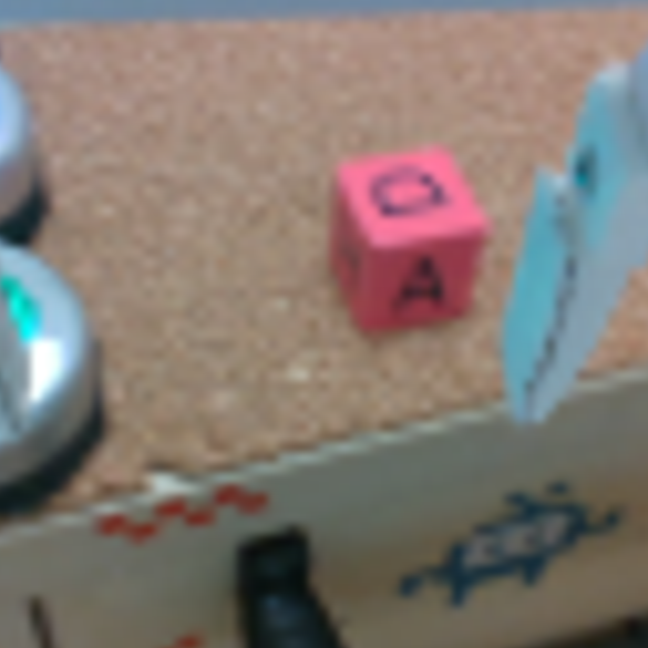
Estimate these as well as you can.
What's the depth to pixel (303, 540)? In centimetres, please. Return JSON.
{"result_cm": 32.5}
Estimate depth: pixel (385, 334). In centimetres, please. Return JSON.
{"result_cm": 31.5}
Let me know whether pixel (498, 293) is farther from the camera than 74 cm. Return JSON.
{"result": false}
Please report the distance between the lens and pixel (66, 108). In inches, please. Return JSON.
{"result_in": 14.3}
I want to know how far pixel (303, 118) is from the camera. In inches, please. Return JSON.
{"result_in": 14.6}
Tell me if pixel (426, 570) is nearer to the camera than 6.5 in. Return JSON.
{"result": false}
